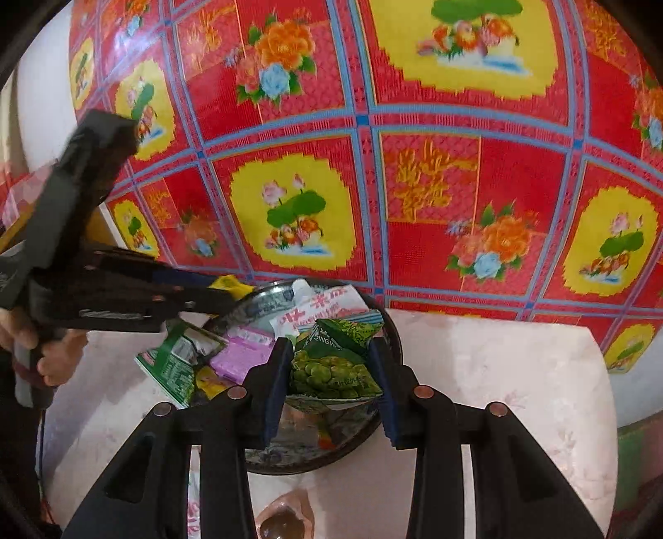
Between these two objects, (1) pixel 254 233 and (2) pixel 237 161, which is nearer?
(2) pixel 237 161

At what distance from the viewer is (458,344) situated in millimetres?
176

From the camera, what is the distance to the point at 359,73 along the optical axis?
11.6cm

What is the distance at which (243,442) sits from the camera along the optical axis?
0.061 m

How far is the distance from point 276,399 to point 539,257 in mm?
204

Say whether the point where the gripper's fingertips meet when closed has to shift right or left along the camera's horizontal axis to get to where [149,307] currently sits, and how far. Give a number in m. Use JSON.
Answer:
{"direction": "left", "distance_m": 0.088}

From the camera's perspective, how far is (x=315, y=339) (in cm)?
11.7

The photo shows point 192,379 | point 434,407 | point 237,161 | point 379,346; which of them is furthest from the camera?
point 237,161

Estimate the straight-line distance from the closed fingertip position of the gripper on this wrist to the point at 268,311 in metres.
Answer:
0.121

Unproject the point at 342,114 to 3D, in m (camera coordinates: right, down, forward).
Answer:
(0.007, -0.104, 0.138)

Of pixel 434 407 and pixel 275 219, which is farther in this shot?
pixel 275 219

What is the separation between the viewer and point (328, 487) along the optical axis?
0.114 m

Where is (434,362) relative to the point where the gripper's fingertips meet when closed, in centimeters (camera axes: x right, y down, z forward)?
(7.4, 2.5, 4.0)

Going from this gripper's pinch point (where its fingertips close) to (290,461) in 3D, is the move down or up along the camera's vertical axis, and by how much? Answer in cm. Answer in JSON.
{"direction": "down", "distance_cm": 6.9}

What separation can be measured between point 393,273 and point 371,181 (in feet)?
0.270

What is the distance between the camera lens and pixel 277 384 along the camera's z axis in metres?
0.083

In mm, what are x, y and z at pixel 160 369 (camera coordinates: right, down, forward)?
(-124, 66, 145)

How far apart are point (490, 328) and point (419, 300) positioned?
0.230 ft

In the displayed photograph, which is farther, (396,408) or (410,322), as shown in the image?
(410,322)

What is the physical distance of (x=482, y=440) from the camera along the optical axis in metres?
0.057

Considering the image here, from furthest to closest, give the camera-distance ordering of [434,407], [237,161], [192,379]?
1. [237,161]
2. [192,379]
3. [434,407]

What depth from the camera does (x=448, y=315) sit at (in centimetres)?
20.7

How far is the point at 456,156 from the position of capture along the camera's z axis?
13.2cm

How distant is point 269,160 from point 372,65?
0.342 ft

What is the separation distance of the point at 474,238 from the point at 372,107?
115mm

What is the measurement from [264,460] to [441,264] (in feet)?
0.616

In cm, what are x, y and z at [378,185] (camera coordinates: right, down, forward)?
(3.2, -6.3, 16.6)
